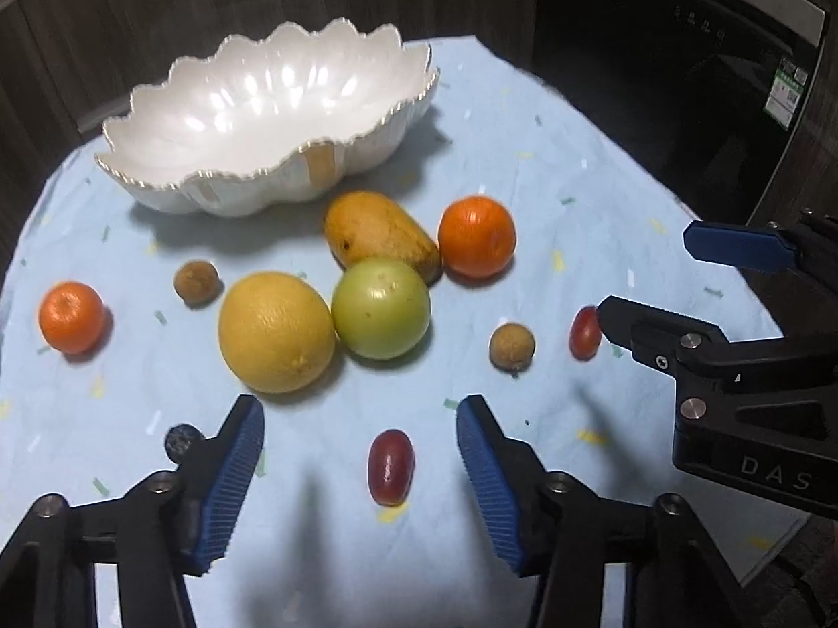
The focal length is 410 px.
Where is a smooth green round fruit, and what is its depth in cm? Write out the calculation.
Location: (381, 303)
Opposite edges: (380, 258), (380, 359)
Apparent span = 359 - 258 = 101 px
Physical span ≈ 4.7 cm
Distance from the camera = focal length * physical span / apparent span = 410 * 4.7 / 101 = 19.1 cm
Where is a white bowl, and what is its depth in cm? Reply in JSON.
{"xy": [265, 122], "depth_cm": 36.1}
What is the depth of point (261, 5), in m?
0.589
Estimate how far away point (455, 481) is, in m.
0.163
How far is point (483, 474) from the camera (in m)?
0.091
